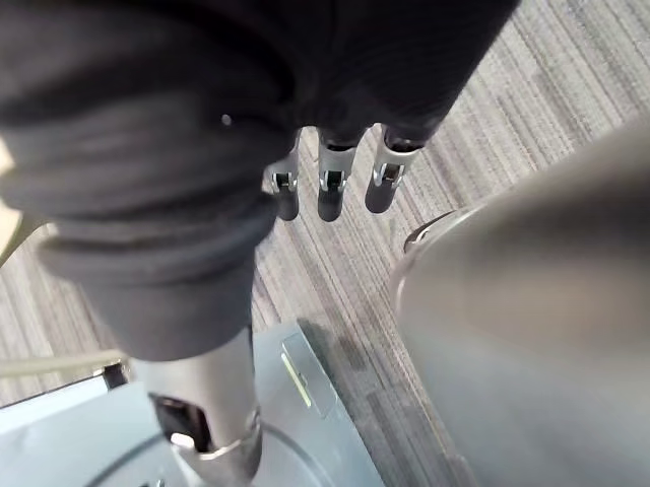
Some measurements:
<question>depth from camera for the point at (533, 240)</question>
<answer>0.117 m.</answer>
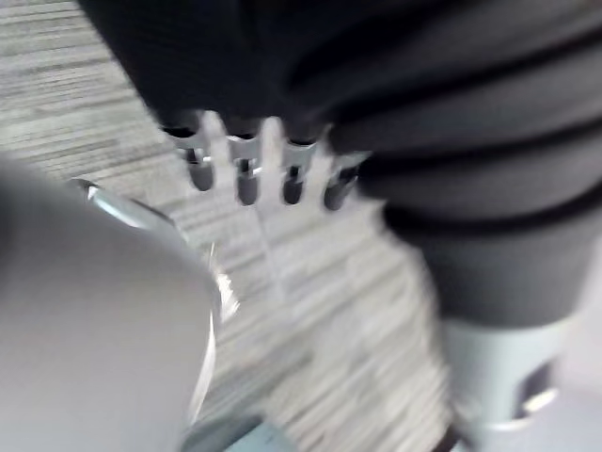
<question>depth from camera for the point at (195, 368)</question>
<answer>0.081 m.</answer>
